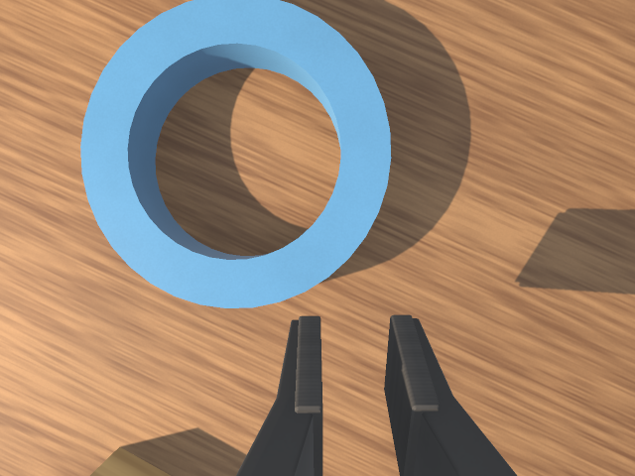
d(the spot at (329,240), the spot at (360,216)) (cm): 1.4
distance from camera to the spot at (602,285) (cm): 17.7
the spot at (599,448) range from camera (cm): 17.9
